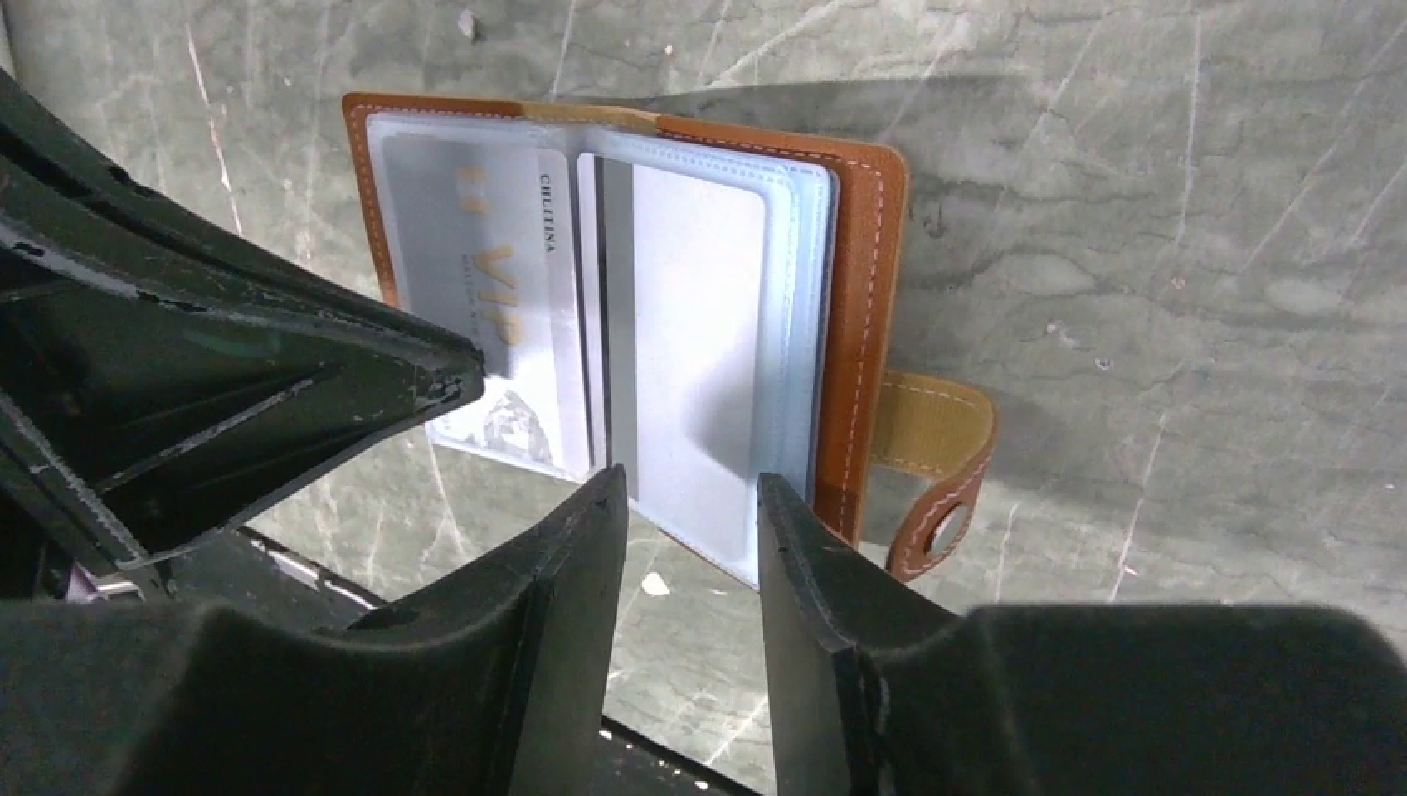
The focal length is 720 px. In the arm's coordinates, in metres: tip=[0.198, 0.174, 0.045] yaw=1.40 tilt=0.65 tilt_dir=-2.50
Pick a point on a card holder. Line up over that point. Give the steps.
Card holder: at (906, 422)
Where the gripper would land: (720, 456)
Error right in the picture ~ 0.038 m
Error up in the picture ~ 0.015 m
Picture right, in the arm's axes = (cos(yaw), sin(yaw)) = (cos(1.40), sin(1.40)) = (0.170, 0.985)
Picture up, in the arm's axes = (-sin(yaw), cos(yaw)) = (-0.985, 0.170)
Move = error right * picture right + error up * picture up = 0.038 * (0.170, 0.985) + 0.015 * (-0.985, 0.170) = (-0.008, 0.040) m
Goal = tip + move = (0.198, 0.174) + (-0.008, 0.040) = (0.190, 0.214) m
Length of the move = sqrt((-0.008)**2 + 0.040**2) = 0.041 m
Lined up before moving (within 0.02 m)? 0.041 >= 0.02, so no
